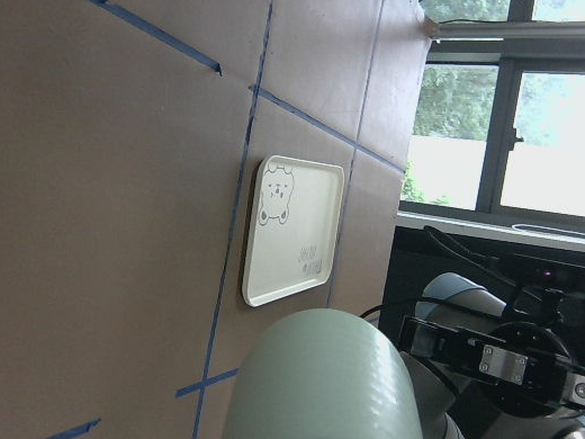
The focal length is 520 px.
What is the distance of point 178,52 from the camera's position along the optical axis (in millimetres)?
545

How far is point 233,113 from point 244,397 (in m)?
0.53

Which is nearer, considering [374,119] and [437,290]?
[437,290]

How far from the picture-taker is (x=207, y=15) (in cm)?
57.8

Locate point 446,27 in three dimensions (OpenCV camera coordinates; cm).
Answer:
(40.9, -51.1, 139.1)

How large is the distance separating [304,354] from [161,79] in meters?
0.43

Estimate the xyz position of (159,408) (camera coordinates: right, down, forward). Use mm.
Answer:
(-157, 221, 616)

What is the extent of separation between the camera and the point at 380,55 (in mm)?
1105

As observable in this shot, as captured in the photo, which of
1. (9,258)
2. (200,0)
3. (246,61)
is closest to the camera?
(9,258)

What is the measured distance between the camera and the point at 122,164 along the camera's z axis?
0.50m

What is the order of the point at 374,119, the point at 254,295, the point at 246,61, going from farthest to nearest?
the point at 374,119, the point at 254,295, the point at 246,61

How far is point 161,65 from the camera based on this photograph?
526 mm

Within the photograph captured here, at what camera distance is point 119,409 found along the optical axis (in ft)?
1.82

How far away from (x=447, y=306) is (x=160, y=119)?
1.165 ft

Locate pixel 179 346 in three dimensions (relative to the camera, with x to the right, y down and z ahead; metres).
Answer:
(-0.136, 0.152, 0.631)

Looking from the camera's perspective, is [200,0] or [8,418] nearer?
[8,418]

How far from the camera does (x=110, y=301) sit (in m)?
0.52

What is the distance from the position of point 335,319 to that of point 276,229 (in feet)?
2.03

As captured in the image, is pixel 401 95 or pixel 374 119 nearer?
pixel 374 119

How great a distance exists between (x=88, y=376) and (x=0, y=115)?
26.2 centimetres

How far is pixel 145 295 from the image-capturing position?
0.56 meters

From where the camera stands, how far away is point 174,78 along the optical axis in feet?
1.80

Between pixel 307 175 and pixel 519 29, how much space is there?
0.81 meters
